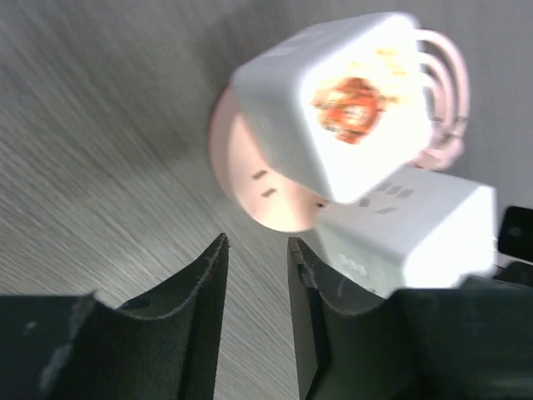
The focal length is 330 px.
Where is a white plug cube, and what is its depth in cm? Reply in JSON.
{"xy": [420, 231], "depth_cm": 13.8}
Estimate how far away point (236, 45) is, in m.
0.174
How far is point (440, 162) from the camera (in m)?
0.258
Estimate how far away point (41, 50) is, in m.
0.136
